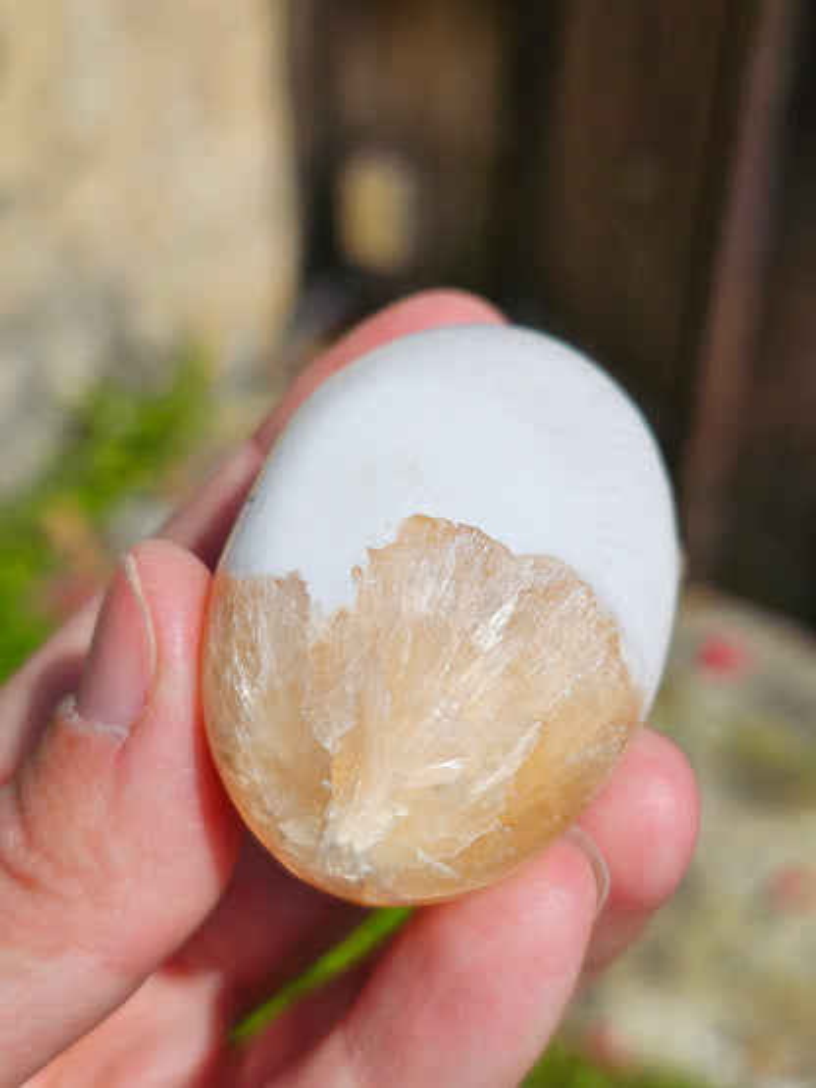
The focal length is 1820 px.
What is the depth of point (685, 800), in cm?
17.8
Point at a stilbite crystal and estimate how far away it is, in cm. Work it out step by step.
Location: (438, 614)
Opposite edges: (336, 892), (544, 340)
Size in the image = sqrt((544 - 336)^2 + (892 - 340)^2) = 590 px
Actual size ≈ 5.0 cm
Depth = focal length * actual size / size in the image = 1820 * 5.0 / 590 = 15.4 cm
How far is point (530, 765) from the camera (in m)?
0.151
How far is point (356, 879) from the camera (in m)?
0.149
